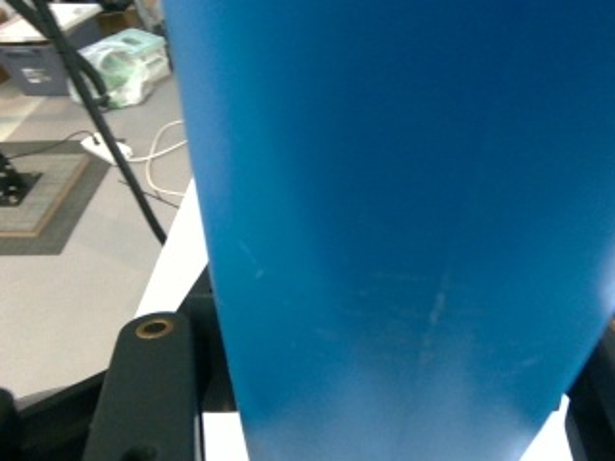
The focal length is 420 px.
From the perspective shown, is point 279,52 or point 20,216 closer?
point 279,52

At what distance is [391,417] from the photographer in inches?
2.44

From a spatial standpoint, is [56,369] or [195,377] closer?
[195,377]

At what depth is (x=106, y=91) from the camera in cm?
233.0

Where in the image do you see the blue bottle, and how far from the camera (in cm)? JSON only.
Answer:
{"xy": [456, 193], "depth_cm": 3.9}

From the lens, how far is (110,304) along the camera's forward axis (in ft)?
4.173

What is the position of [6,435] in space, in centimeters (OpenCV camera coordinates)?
(-4.2, 2.9, 6.0)

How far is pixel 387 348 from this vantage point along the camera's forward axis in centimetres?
5.3

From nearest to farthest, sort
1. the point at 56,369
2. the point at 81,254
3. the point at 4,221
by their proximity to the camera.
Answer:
1. the point at 56,369
2. the point at 81,254
3. the point at 4,221

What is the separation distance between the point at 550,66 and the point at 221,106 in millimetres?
29

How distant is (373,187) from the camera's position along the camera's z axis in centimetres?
4.0

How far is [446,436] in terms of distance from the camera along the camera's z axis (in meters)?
0.065

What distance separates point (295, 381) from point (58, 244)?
1.667 m

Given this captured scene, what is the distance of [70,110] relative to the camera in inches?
87.24

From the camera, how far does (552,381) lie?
0.060 m

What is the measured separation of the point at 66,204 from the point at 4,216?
0.225 meters

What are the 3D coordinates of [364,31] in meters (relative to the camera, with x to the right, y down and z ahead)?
(0.004, -0.016, 0.032)

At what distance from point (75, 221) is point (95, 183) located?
0.745 feet
